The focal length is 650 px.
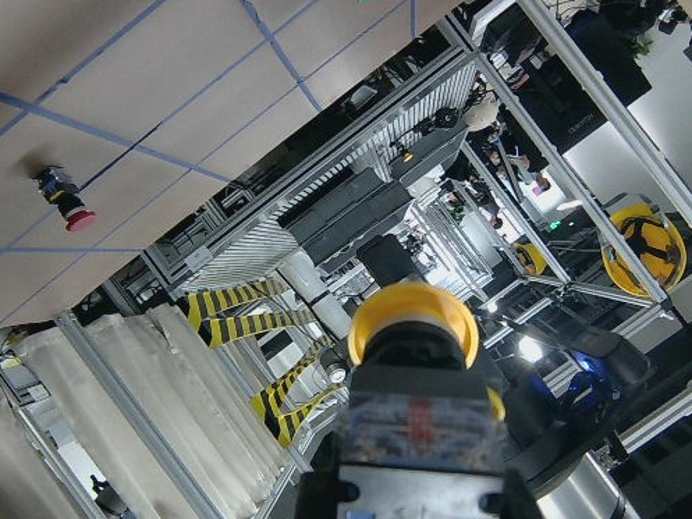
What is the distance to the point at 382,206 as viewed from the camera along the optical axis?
2.115 metres

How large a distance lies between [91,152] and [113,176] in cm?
11.7

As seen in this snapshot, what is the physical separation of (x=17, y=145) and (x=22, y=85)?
0.106 m

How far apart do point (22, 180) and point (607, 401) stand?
2.292 ft

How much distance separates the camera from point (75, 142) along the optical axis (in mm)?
785

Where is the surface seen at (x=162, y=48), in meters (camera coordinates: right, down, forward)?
(-0.203, -0.234, 0.724)

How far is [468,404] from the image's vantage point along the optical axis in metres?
0.142

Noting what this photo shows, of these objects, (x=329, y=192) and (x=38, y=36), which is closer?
(x=38, y=36)

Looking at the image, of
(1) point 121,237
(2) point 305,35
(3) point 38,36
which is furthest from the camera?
(1) point 121,237

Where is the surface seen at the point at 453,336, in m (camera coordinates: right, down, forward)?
(0.030, 0.021, 0.179)

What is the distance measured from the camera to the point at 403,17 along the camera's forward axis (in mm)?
1160

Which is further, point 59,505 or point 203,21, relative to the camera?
point 59,505

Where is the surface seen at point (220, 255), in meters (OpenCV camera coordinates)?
(-0.396, -0.013, 2.051)

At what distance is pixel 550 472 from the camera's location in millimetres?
357

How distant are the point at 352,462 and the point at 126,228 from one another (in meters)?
1.148

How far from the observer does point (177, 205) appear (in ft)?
4.193

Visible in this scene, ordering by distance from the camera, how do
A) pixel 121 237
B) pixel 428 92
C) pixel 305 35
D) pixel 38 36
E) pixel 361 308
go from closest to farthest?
pixel 361 308
pixel 38 36
pixel 305 35
pixel 121 237
pixel 428 92

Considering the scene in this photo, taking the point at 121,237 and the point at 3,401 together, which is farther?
the point at 3,401

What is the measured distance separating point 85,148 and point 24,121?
139 millimetres

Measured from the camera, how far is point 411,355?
16.7cm

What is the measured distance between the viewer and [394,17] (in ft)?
3.718

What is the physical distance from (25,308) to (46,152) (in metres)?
0.570

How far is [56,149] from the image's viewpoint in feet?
2.521
